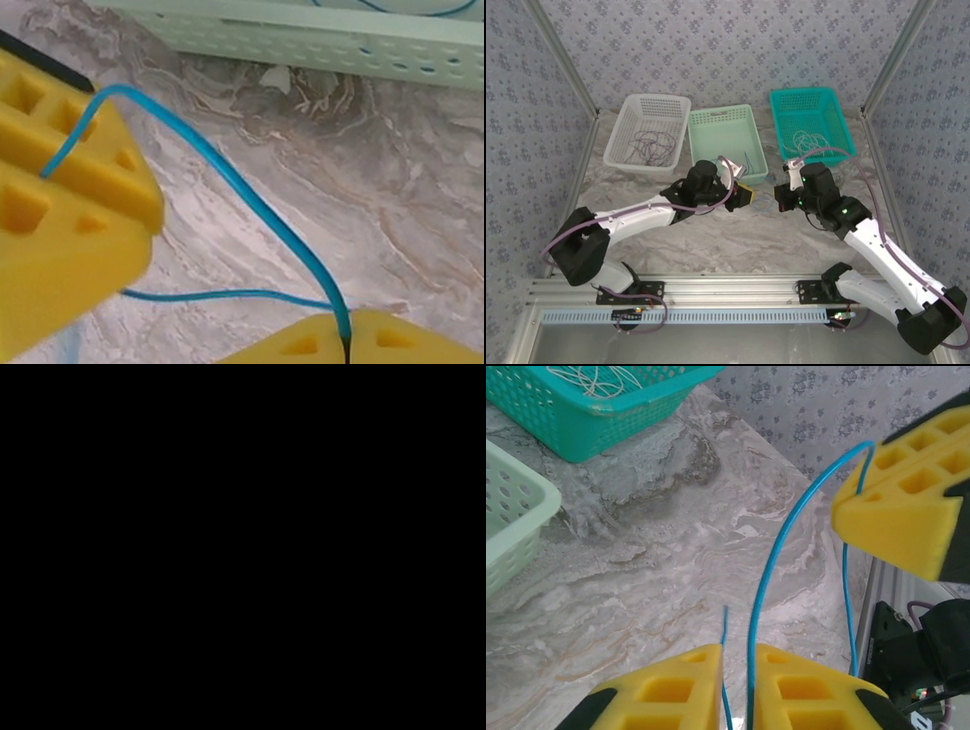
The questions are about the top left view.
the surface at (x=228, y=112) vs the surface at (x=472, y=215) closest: surface at (x=472, y=215)
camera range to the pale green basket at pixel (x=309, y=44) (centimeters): 30
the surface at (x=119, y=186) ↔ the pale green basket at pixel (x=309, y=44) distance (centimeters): 18
